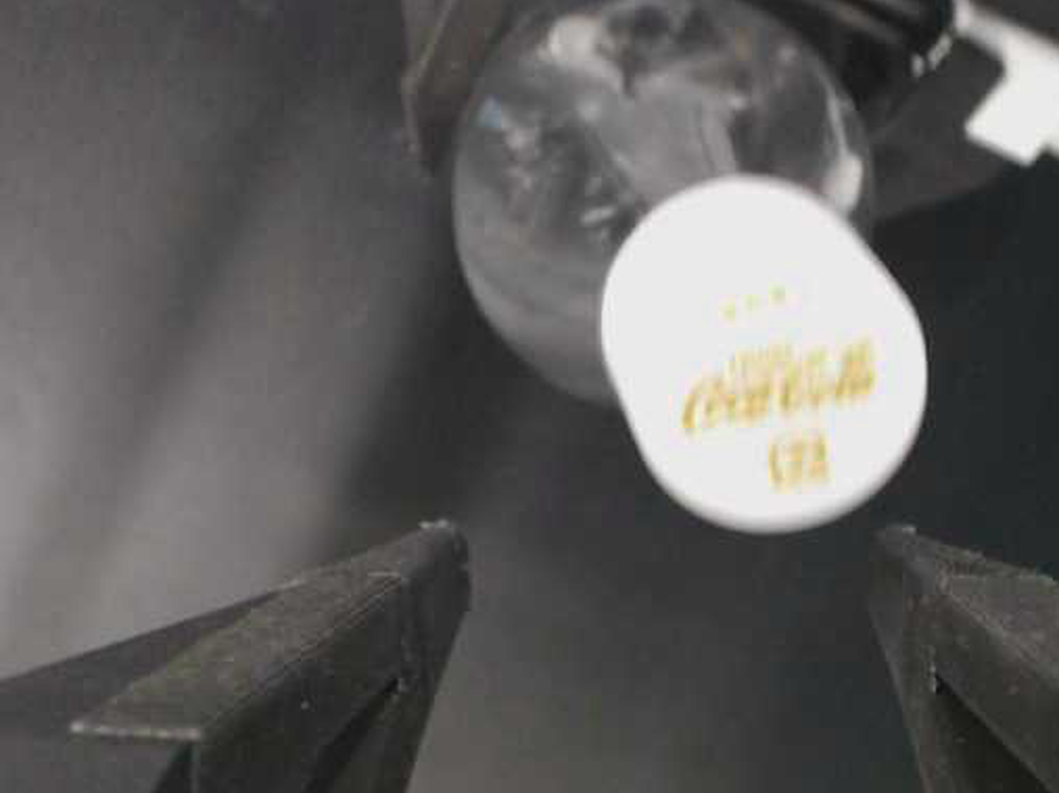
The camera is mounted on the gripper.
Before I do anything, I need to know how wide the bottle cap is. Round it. Roughly 3cm.
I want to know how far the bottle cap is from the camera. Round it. Roughly 14cm.
